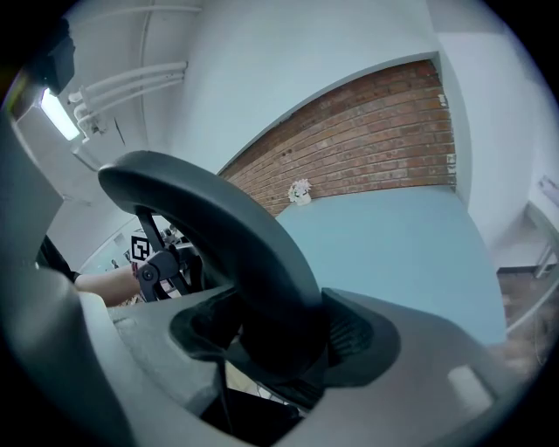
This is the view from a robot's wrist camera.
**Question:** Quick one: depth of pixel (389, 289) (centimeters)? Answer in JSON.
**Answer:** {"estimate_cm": 29}

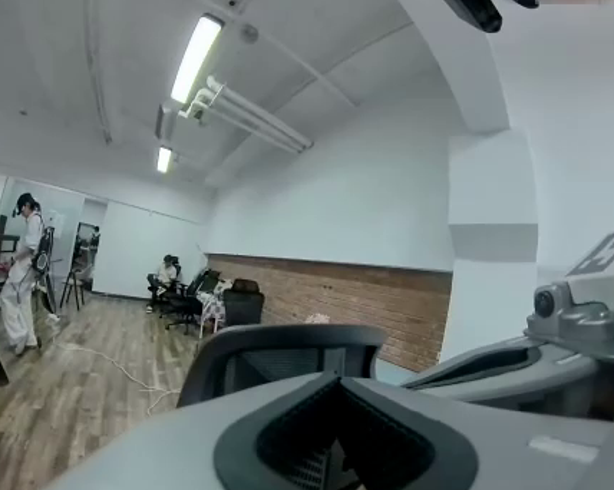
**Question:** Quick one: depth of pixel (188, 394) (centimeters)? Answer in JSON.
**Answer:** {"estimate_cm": 20}

